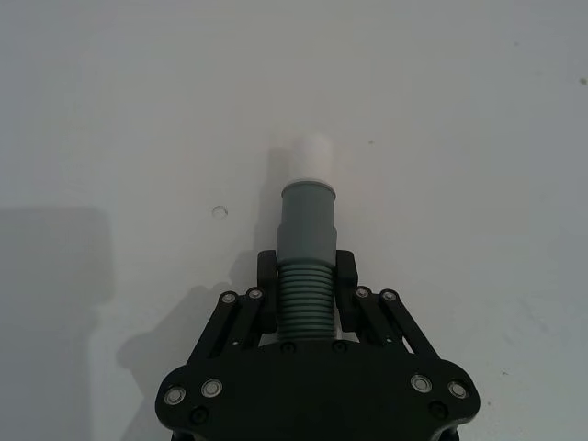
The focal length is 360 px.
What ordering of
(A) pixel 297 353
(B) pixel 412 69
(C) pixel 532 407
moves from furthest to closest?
(B) pixel 412 69 → (C) pixel 532 407 → (A) pixel 297 353

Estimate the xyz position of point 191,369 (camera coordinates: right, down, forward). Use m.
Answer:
(-0.032, 0.046, 0.113)

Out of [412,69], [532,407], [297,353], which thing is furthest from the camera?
[412,69]

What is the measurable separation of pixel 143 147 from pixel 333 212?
10.4 cm

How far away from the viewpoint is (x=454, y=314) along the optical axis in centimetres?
17.4

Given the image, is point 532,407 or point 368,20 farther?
point 368,20

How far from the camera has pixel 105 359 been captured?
0.502 ft

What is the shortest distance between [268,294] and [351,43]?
16.9 centimetres

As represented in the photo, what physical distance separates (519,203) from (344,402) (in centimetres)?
16.3

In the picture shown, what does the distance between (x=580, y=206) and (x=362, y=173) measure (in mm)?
131

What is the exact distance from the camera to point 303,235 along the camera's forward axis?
16.3cm

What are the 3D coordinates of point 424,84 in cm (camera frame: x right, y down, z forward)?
(8.2, -8.6, 22.4)

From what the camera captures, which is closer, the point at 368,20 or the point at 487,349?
the point at 487,349

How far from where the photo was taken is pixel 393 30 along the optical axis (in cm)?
23.7

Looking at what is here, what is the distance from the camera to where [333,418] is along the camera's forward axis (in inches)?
3.92

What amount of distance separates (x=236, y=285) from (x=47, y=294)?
83 millimetres

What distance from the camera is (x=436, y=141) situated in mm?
209

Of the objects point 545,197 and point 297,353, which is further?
point 545,197

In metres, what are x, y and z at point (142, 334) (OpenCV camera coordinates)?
(-0.066, 0.050, 0.159)

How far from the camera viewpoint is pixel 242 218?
183 millimetres

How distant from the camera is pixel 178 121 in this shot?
0.642 feet

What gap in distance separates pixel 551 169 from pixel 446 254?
0.095 meters

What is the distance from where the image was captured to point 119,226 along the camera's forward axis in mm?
173
